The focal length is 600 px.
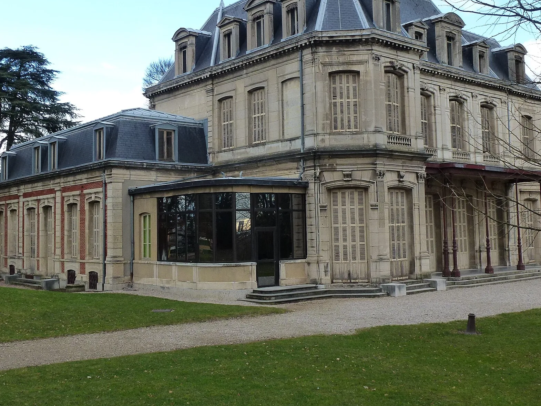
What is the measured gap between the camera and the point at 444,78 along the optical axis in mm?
26671

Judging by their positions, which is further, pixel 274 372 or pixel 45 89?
pixel 45 89

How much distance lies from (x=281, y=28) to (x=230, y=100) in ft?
12.3

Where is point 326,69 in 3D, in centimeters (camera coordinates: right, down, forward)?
(203, -488, 2172)

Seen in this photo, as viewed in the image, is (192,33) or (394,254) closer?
(394,254)

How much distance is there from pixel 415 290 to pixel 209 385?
13.8 metres

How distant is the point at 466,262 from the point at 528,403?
20069 millimetres

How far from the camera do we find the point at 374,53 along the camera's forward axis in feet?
70.8

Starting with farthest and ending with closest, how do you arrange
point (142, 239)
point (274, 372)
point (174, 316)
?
point (142, 239), point (174, 316), point (274, 372)

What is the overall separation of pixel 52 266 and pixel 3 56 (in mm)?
23776

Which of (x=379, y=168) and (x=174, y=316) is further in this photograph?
(x=379, y=168)

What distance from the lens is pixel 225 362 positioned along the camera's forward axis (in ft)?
34.1

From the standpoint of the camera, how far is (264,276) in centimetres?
2064

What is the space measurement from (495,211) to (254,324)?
56.2 feet

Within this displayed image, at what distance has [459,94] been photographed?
89.2 ft

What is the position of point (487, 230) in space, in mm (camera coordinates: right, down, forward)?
(9125, 1125, 25570)

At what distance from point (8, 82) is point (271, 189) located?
30.4 metres

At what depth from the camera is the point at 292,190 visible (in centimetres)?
2150

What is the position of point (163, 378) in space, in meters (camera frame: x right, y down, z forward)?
(-1.65, 2.70, 9.31)

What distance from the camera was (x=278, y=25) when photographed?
2392 cm

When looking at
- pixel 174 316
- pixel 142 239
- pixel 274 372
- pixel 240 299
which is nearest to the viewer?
pixel 274 372

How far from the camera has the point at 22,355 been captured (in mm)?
11356

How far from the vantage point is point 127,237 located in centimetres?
2386
